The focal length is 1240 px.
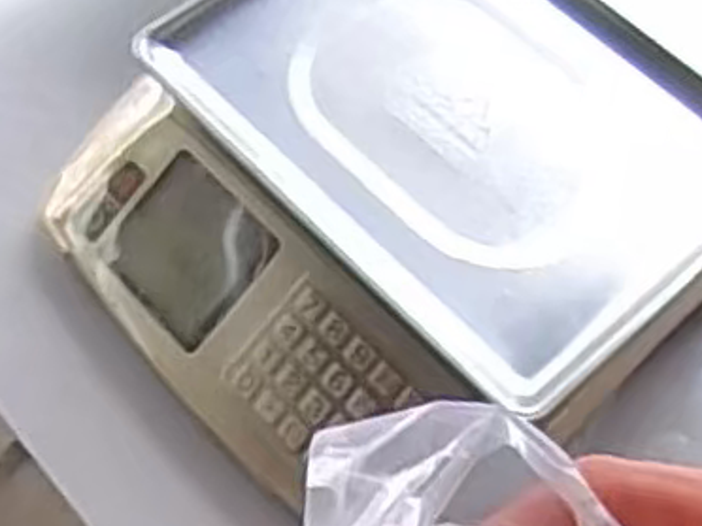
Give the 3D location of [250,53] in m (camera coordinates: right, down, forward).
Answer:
(-0.062, -0.129, 0.762)

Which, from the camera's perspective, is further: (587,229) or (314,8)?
(314,8)

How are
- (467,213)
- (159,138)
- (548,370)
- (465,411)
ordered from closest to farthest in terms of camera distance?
1. (465,411)
2. (548,370)
3. (467,213)
4. (159,138)

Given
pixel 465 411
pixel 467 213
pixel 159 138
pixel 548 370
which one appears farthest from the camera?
pixel 159 138

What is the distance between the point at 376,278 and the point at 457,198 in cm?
6.9

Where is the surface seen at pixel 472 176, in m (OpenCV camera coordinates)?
(0.071, -0.051, 0.716)

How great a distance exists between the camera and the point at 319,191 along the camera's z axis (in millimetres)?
713

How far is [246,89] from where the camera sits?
2.446 ft

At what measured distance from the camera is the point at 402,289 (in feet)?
2.224

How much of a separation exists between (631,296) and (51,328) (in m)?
0.360

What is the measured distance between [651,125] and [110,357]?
35.4cm

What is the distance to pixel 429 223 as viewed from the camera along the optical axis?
70.0 centimetres

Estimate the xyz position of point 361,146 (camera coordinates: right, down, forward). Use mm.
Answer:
(6, -69, 729)

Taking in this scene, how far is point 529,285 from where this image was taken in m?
0.668

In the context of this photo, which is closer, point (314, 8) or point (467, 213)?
point (467, 213)

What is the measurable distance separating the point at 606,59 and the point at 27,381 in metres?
0.407

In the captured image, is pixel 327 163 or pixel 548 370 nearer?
pixel 548 370

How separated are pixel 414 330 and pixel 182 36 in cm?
24.4

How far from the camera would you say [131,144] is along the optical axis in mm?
778

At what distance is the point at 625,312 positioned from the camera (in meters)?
0.643

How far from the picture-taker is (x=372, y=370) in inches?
27.03

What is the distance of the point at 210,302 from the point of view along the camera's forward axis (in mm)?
739

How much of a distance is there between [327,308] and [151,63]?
0.608 ft
